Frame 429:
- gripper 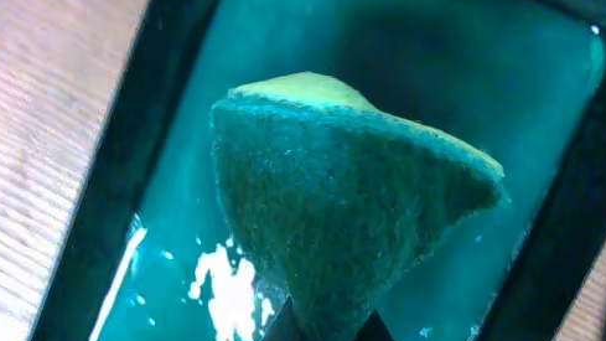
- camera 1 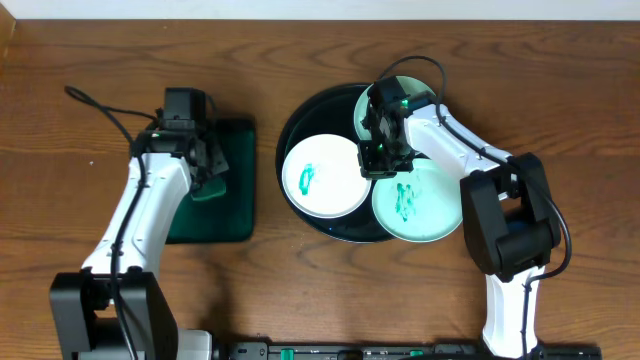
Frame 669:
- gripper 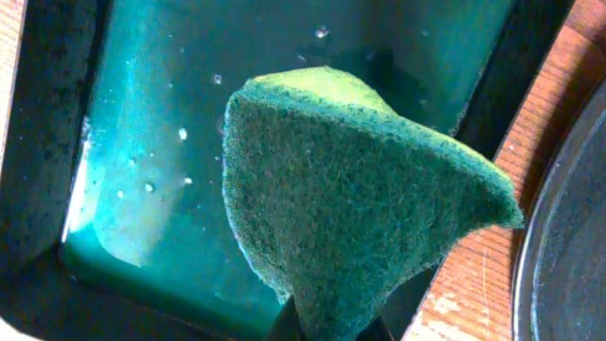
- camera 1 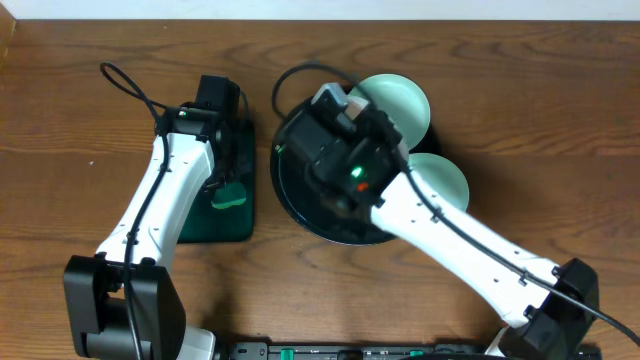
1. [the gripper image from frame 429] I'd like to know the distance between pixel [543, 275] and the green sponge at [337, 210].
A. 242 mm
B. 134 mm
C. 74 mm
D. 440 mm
B
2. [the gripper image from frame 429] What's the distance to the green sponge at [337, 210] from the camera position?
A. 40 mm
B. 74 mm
B
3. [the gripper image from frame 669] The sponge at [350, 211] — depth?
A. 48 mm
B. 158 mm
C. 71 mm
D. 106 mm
C
